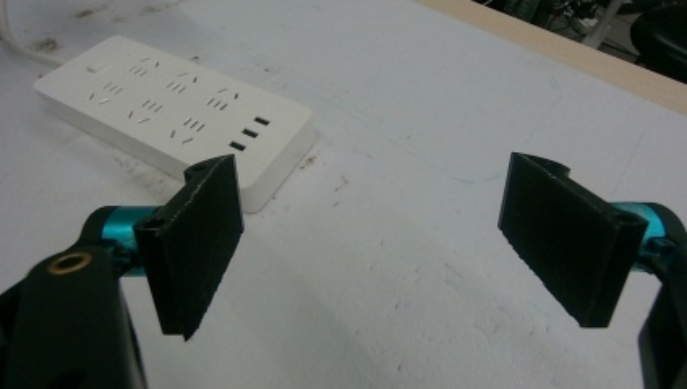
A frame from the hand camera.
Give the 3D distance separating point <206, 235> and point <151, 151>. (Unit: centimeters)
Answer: 19.1 cm
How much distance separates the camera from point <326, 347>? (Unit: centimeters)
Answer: 19.4 cm
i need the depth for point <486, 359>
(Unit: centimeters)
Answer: 19.2 cm
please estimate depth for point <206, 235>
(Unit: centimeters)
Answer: 8.9 cm
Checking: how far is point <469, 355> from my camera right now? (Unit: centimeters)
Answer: 19.3 cm
